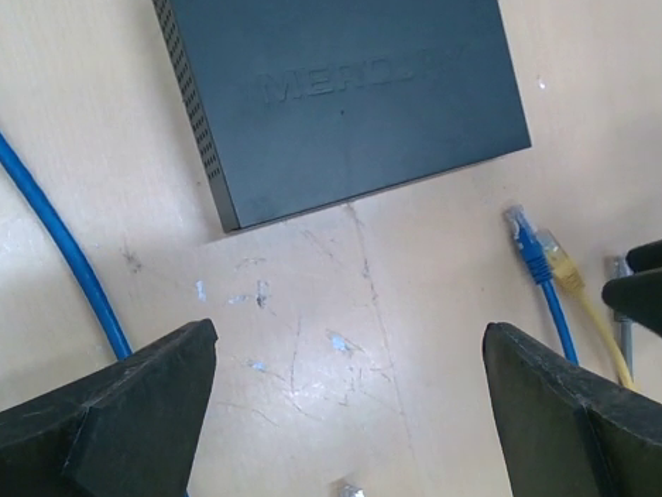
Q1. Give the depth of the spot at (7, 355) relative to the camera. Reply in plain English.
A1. The spot at (7, 355) sits 199 mm from the camera.

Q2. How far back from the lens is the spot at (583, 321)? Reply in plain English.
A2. Judging by eye, the spot at (583, 321) is 320 mm from the camera.

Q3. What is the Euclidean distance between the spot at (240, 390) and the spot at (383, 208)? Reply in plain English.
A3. In the real scene, the spot at (240, 390) and the spot at (383, 208) are separated by 106 mm, point to point.

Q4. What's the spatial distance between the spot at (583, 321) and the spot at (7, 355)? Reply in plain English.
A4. A straight line from the spot at (583, 321) to the spot at (7, 355) would be 291 mm long.

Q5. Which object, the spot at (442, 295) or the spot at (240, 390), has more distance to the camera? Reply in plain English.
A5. Of the two, the spot at (442, 295) and the spot at (240, 390), the farther is the spot at (442, 295).

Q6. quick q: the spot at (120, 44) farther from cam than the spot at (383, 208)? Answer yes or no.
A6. no

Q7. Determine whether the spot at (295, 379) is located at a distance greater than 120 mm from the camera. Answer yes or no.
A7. yes

